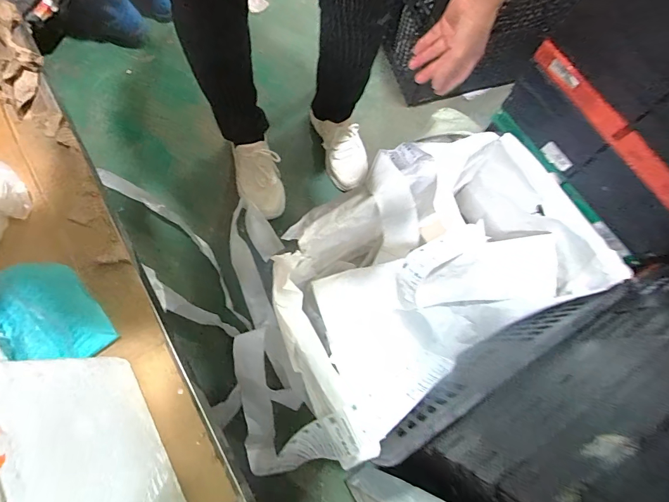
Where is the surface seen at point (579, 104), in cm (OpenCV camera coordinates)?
(41.0, -24.5, 59.9)

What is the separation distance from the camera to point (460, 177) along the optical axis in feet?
2.235

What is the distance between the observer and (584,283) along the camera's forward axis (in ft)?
2.014

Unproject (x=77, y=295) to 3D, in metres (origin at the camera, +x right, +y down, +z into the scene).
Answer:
(-0.373, 0.065, 0.521)

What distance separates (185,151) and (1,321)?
52.3 cm

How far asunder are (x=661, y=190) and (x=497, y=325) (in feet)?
1.107

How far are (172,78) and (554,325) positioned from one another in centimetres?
100.8

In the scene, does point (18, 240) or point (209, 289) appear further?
point (209, 289)

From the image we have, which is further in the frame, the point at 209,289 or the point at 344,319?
the point at 209,289

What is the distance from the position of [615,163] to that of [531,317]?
291 mm

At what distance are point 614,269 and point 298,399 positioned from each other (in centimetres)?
59.7

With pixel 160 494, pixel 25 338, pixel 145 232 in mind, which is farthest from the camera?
pixel 145 232

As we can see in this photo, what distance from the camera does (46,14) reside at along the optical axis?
2.831 ft

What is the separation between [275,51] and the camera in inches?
38.88

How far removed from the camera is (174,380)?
51.1 cm

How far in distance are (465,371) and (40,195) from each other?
0.770 m

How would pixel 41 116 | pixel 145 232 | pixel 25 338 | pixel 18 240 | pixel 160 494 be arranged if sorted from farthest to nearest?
pixel 145 232 > pixel 41 116 > pixel 18 240 > pixel 25 338 > pixel 160 494

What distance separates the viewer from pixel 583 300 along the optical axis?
0.607m

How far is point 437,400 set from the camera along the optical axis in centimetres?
56.9

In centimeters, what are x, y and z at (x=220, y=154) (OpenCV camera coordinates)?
(-28.1, -23.6, 88.1)

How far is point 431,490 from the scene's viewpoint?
0.464 m

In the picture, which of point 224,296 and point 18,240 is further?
point 224,296

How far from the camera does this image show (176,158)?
0.884 metres
